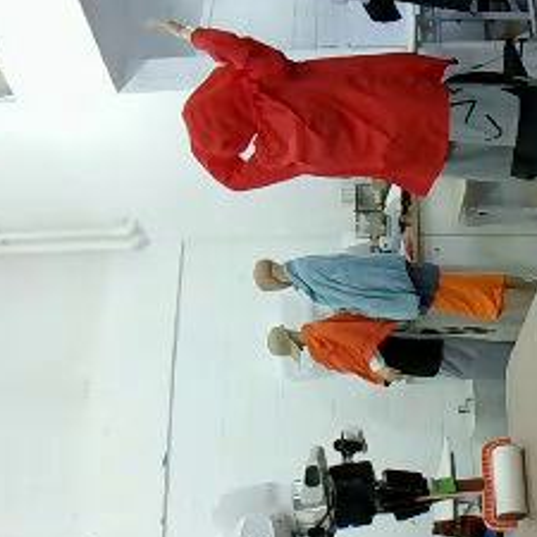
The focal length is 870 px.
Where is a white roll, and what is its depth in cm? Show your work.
Position in the image: (507, 466)
Endpoints: (509, 445), (509, 516)
Span in pixels = 516 - 445 = 71 px
True span ≈ 10.3 cm
Distance = focal length · true span / span in pixels = 870 · 10.3 / 71 = 126.2 cm
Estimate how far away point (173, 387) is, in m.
5.16
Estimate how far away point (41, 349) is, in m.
5.04
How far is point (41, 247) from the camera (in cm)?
532.6
